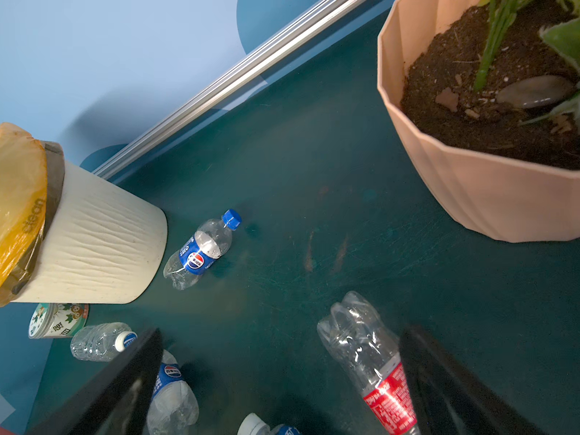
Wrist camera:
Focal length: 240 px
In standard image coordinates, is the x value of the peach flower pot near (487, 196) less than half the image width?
no
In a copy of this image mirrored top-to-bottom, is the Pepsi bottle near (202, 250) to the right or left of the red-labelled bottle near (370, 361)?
left
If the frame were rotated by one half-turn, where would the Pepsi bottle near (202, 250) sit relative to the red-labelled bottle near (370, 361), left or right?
right
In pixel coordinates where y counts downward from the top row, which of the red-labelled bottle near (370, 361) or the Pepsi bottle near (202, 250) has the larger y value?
the red-labelled bottle
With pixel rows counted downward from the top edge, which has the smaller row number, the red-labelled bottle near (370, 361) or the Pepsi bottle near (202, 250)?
the Pepsi bottle
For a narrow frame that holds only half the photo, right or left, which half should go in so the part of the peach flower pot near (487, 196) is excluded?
left
